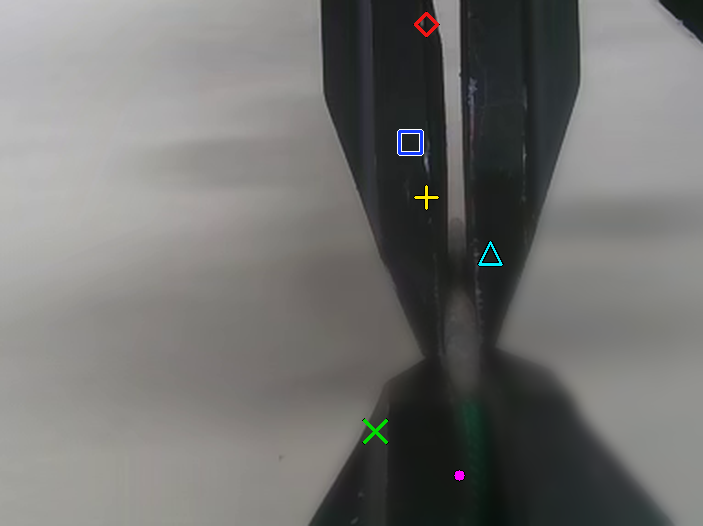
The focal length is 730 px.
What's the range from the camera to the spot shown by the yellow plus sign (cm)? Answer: About 9.2 cm.
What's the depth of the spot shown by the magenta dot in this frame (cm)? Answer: That's 6.7 cm.
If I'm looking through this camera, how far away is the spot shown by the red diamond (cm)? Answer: It's about 9.5 cm away.
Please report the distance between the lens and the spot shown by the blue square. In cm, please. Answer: It's 9.2 cm away.
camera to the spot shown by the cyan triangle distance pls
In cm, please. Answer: About 9.3 cm from the camera.
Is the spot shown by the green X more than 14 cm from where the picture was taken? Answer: no
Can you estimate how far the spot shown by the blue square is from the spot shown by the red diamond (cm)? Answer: It comes to 1.6 cm.
